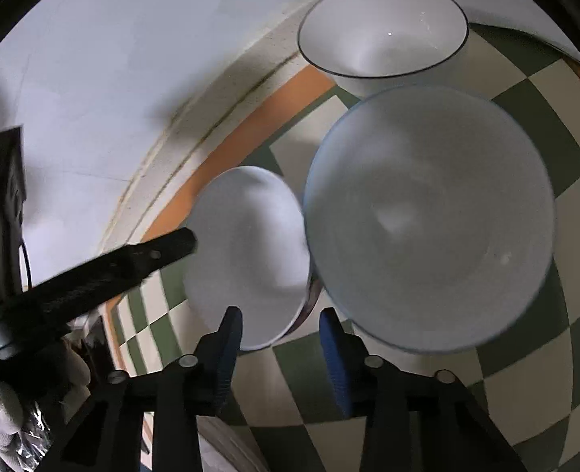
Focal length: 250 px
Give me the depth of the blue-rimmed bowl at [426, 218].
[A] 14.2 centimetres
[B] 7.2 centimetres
[A] 14.2 centimetres
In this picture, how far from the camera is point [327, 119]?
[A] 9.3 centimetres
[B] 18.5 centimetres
[B] 18.5 centimetres
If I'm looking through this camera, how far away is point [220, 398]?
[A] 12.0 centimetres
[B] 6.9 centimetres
[B] 6.9 centimetres
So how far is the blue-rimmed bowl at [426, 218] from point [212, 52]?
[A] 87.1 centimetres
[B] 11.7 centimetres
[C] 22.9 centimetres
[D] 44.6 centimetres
[C] 22.9 centimetres
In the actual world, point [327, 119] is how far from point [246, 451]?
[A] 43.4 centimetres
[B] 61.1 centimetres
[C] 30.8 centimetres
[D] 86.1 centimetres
[C] 30.8 centimetres
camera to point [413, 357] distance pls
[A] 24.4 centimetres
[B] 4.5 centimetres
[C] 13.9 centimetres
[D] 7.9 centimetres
[C] 13.9 centimetres
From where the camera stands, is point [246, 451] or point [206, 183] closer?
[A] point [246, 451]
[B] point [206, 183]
[A] point [246, 451]
